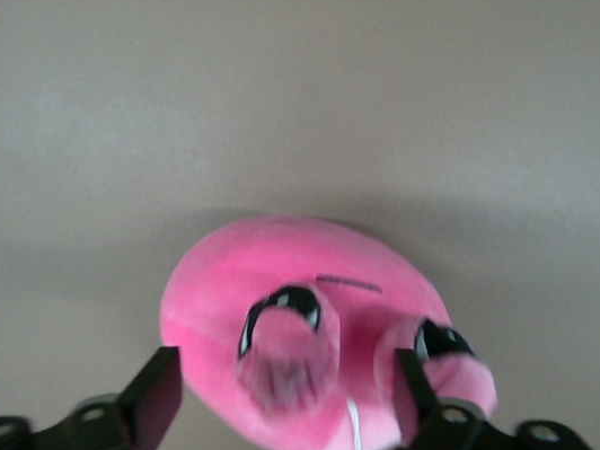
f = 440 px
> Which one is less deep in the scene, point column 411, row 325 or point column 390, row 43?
point column 411, row 325
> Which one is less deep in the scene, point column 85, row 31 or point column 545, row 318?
point column 85, row 31
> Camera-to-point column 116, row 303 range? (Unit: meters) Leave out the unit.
0.34
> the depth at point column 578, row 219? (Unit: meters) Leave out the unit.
0.35
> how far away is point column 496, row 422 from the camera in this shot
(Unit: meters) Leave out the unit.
0.37
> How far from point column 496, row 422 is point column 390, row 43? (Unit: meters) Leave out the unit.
0.33
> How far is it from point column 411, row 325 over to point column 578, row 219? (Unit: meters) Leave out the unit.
0.25
